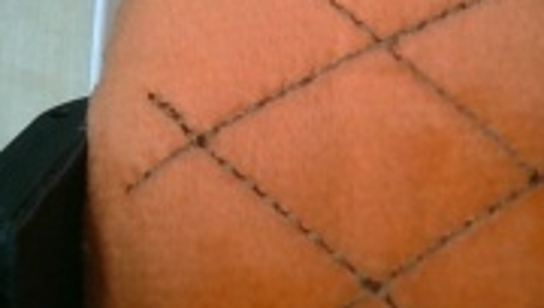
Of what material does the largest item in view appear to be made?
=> It appears to be made of a soft, fuzzy fabric.
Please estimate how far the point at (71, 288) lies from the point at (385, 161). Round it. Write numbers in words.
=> four centimetres
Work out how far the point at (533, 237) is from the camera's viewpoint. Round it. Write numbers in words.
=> seven centimetres
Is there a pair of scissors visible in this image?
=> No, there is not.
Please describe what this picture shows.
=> The picture shows a close-up of a soft orange surface crossed by dark stitched lines in a diamond pattern, with a black object at the left edge and a pale area behind it.
